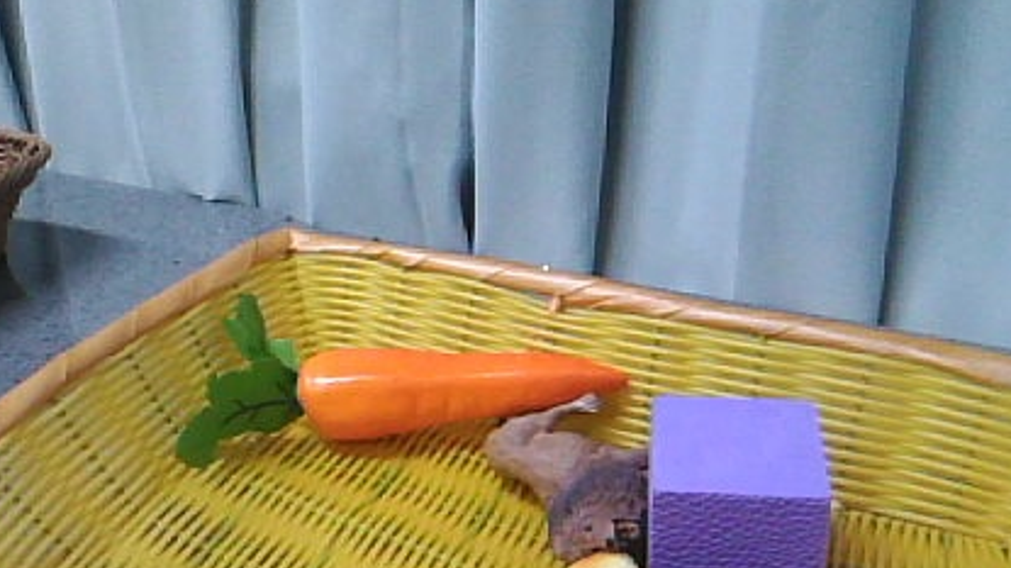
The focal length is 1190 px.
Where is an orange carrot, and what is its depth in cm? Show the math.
Location: (364, 393)
Edge pixels: (298, 394), (585, 394)
Apparent size = 585 - 298 = 287 px
True size ~ 12.3 cm
Depth = focal length * true size / apparent size = 1190 * 12.3 / 287 = 51.0 cm
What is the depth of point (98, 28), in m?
0.777
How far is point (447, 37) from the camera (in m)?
0.672
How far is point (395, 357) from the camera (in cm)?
52.0
